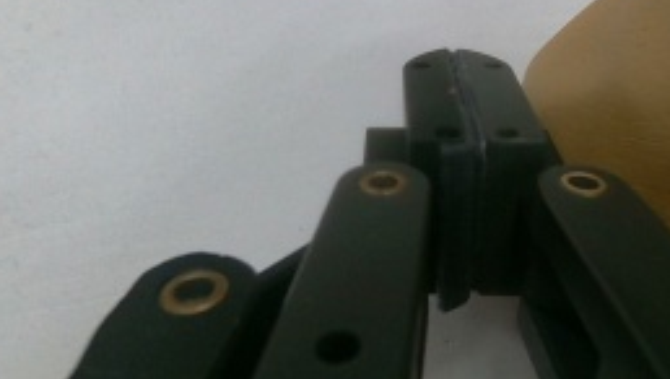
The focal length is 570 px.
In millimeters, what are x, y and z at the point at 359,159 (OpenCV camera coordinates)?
(6, -7, 122)

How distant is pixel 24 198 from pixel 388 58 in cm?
8.2

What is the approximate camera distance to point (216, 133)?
0.414ft

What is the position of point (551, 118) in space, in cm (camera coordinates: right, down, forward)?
(4.0, -1.3, 9.9)

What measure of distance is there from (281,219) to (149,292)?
0.176 ft

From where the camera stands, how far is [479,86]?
0.319 ft

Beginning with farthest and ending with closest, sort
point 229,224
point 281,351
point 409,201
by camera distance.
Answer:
point 229,224
point 409,201
point 281,351

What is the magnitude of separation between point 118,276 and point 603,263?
93 millimetres

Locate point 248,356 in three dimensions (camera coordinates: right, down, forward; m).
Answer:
(-0.009, 0.018, 0.065)

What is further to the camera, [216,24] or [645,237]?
[216,24]

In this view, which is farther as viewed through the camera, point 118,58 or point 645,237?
point 118,58

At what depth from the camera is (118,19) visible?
0.446 ft

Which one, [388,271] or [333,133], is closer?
[388,271]

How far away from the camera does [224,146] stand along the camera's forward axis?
0.410 feet

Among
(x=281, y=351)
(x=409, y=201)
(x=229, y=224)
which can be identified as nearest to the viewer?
(x=281, y=351)

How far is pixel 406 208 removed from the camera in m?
0.075

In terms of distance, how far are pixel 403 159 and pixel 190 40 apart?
6.8 centimetres

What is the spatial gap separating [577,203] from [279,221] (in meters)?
0.065

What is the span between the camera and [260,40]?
0.434ft

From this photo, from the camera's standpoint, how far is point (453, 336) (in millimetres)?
111

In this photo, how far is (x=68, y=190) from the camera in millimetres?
124

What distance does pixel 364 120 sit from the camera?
0.125m

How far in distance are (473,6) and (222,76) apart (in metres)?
0.061
